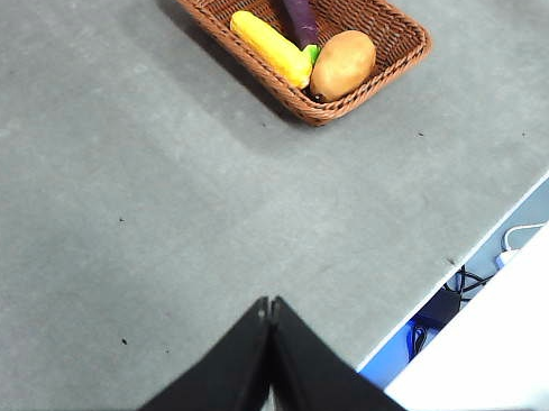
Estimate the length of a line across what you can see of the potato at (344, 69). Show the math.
Physical span: about 6.0 cm
Edge pixels: (322, 47), (360, 85)
Span in the image = sqrt((360 - 322)^2 + (85 - 47)^2) = 54 px
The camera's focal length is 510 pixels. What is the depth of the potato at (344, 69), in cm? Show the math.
Distance = focal length * physical span / span in the image = 510 * 6.0 / 54 = 56.7 cm
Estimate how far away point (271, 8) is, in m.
0.662
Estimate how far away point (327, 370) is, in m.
0.092
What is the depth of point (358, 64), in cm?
55.7
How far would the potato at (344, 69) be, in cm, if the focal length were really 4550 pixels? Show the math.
Distance = focal length * physical span / span in the image = 4550 * 6.0 / 54 = 505.6 cm
